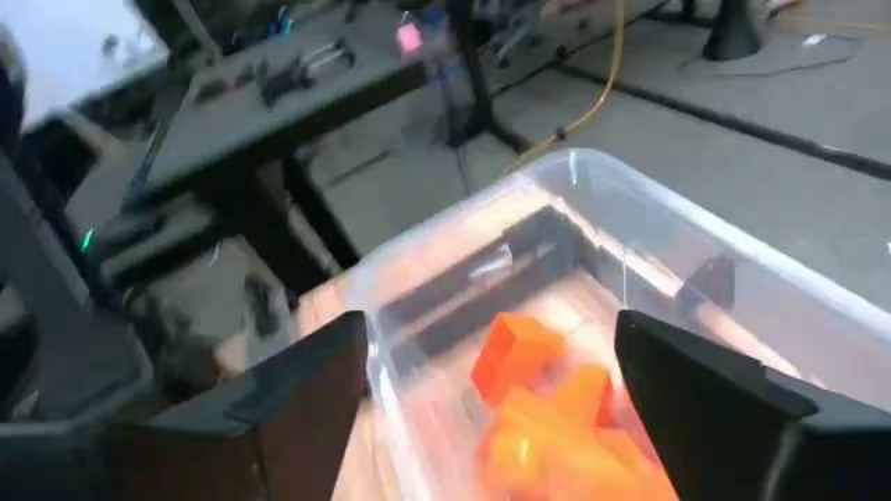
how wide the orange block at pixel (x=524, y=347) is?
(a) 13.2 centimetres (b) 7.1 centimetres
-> b
